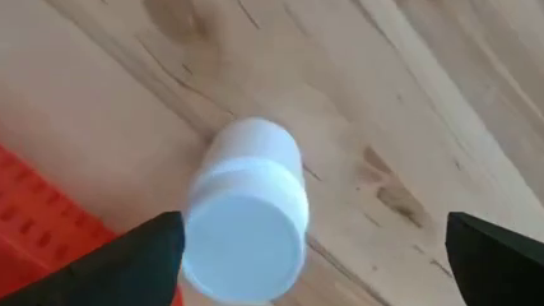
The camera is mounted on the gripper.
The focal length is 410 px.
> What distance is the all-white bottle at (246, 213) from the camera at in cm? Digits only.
10.8
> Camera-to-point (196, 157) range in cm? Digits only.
17.8
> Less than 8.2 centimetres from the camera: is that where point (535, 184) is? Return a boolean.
false
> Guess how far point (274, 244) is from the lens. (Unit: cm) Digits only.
11.2
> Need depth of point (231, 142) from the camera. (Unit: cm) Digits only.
14.9
